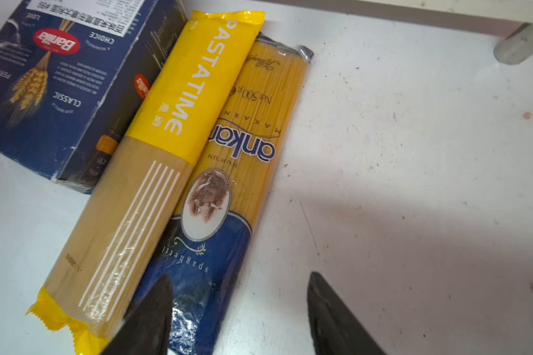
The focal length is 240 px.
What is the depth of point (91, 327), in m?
0.168
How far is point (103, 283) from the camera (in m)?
0.179
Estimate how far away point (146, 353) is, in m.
0.069
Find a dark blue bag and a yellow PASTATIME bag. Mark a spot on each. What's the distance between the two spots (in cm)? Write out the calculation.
Dark blue bag: at (241, 142), depth ≈ 21.9 cm
Yellow PASTATIME bag: at (165, 142), depth ≈ 21.0 cm
Gap in the image plane ≈ 6.5 cm
Depth gap = 21.9 - 21.0 = 0.9 cm
Distance = √(gap in the image plane² + depth gap²) = √(6.5² + 0.9²) = 6.6 cm
